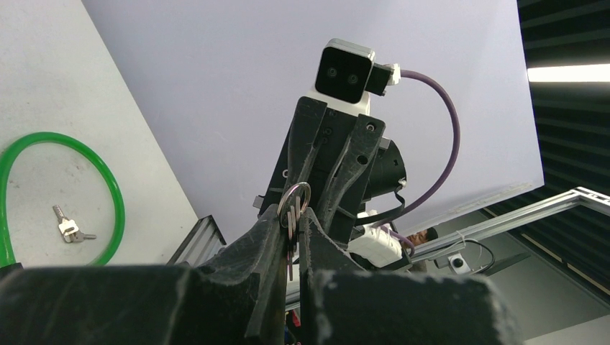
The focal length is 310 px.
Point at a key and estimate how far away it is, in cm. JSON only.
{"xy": [68, 228], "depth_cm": 39.5}
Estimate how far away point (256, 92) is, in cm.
74.5
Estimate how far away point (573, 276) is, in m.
2.94
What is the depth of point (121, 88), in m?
0.65
